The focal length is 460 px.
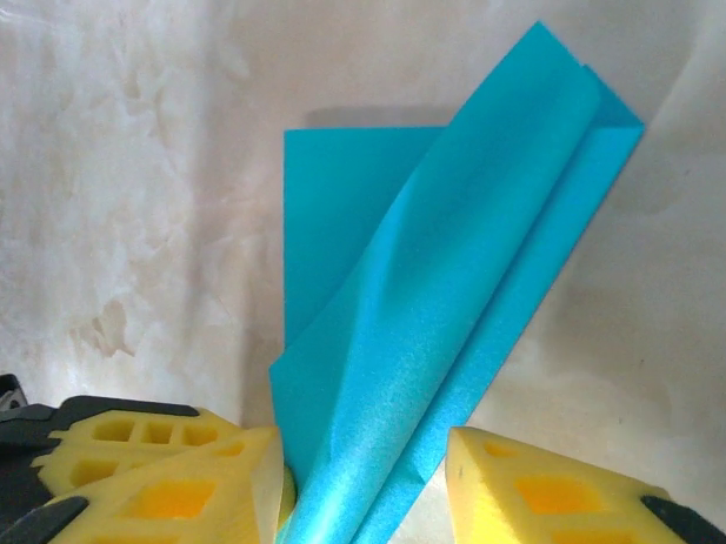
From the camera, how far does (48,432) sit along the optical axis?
0.124 meters

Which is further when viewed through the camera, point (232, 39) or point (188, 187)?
point (188, 187)

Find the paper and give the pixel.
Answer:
(457, 282)

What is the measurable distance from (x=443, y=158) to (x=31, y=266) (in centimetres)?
30.9

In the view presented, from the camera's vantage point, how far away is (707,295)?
72 mm

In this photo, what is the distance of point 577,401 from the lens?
0.086 metres

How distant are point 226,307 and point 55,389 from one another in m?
0.200

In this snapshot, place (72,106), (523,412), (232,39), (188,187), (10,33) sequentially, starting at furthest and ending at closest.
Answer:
1. (10,33)
2. (72,106)
3. (188,187)
4. (232,39)
5. (523,412)

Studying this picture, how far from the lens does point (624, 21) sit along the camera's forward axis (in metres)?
0.076

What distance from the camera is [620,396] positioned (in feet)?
0.267

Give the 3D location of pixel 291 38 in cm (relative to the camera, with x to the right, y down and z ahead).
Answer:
(-2.0, -6.4, 12.6)

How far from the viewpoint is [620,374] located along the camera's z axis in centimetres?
8.1

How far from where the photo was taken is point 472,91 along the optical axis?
0.094 metres

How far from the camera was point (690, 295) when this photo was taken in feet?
0.242

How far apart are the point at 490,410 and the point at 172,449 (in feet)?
0.294

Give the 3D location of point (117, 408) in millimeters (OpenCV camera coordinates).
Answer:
(-76, 42, 141)

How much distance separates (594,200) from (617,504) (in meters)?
0.047

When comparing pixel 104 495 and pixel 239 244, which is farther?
pixel 239 244
